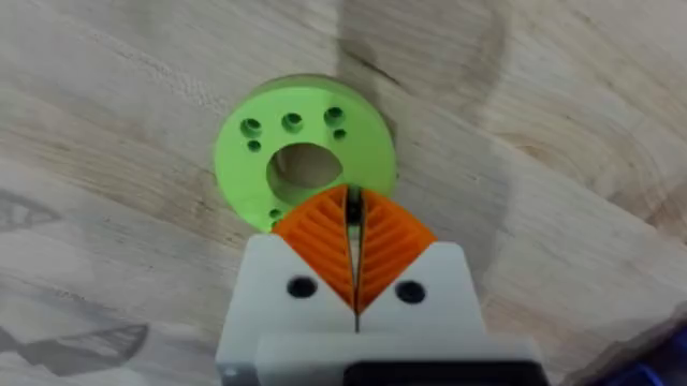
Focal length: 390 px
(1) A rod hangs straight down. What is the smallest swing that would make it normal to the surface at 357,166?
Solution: 14 deg
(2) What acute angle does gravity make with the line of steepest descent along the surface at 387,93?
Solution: 90 deg
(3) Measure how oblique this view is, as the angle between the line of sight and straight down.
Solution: 33 deg
